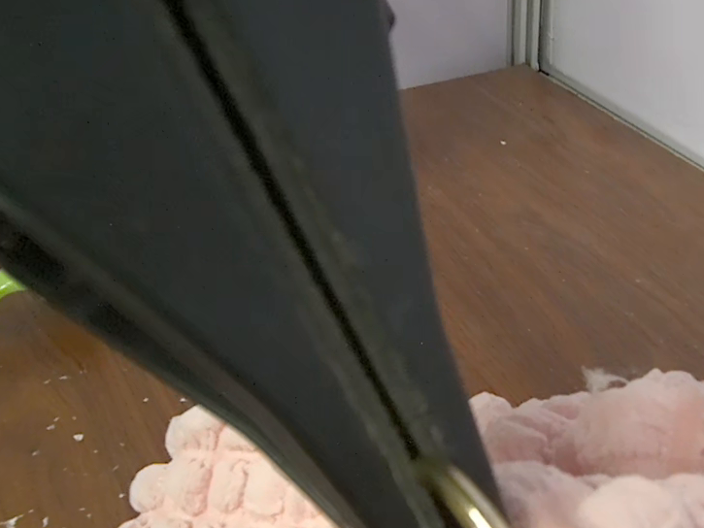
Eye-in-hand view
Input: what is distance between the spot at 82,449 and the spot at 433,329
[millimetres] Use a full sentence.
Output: Going straight from the spot at 82,449 to the spot at 433,329 covers 378 millimeters.
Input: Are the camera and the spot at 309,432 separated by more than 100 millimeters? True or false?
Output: False.
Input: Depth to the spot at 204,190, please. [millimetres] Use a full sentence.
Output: From the viewpoint of this photo, the spot at 204,190 is 77 millimeters away.
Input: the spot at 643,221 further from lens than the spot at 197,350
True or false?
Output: True.
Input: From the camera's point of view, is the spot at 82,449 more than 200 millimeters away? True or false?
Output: True.
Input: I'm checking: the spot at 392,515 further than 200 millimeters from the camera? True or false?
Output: False.
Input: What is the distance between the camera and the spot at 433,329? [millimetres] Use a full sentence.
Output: The spot at 433,329 sits 86 millimeters from the camera.
